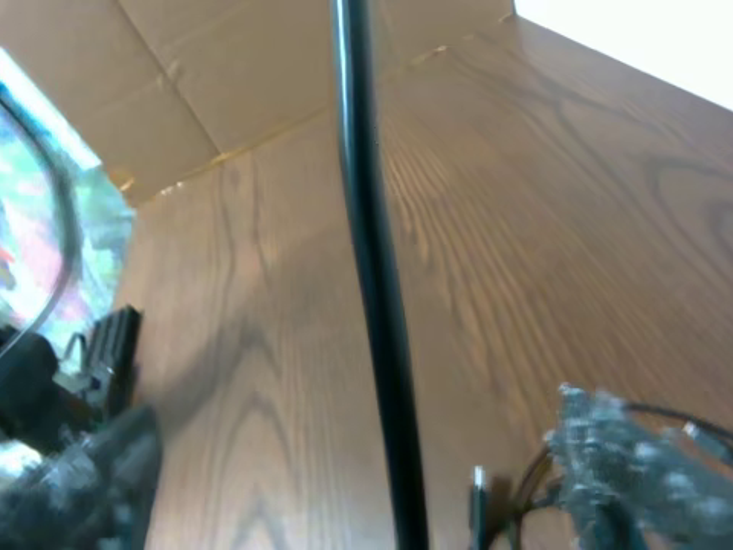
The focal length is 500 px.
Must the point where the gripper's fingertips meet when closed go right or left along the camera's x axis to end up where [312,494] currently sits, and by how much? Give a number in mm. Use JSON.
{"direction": "left", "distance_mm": 41}

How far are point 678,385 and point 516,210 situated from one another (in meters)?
0.24

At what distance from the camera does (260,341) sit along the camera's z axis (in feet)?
1.82

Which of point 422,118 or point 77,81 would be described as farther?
point 77,81

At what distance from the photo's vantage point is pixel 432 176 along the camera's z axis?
2.122 feet

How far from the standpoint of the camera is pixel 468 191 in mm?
596

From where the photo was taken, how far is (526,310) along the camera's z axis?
0.45 metres

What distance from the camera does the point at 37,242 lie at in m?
0.99

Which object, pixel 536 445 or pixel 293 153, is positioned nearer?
pixel 536 445

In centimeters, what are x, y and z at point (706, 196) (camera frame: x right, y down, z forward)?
(30.9, -7.2, 46.0)

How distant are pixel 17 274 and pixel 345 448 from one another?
95.9 cm

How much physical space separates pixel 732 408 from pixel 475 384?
0.562 ft

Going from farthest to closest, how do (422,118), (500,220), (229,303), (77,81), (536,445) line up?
(77,81) → (422,118) → (229,303) → (500,220) → (536,445)

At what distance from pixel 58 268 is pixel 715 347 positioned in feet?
3.72

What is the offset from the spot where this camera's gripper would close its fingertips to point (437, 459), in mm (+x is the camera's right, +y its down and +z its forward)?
(58, 107, 289)

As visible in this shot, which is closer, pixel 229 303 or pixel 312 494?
pixel 312 494

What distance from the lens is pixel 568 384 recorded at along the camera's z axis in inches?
15.22

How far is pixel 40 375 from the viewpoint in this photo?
1.513 feet

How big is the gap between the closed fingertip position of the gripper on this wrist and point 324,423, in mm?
366

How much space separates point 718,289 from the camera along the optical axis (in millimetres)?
395

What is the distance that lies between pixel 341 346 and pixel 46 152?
744 mm

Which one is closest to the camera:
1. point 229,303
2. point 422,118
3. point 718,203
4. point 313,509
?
point 313,509

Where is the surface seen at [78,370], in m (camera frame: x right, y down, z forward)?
(-0.358, 0.119, 0.600)

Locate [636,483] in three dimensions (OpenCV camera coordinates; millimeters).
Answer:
(38, 29, 71)

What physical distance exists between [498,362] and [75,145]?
0.86 m

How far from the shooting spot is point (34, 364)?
1.495 feet

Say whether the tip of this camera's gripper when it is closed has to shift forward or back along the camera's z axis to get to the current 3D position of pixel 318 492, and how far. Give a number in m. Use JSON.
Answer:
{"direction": "forward", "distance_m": 0.307}
